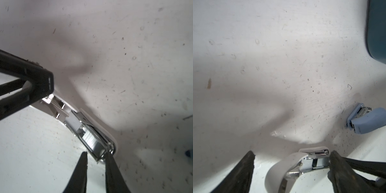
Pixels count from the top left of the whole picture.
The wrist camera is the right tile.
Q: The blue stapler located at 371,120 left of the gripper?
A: no
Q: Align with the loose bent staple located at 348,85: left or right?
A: right
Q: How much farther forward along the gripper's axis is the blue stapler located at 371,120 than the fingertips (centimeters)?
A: 7.2 centimeters
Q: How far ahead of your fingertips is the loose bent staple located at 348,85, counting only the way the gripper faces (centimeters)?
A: 11.3 centimeters
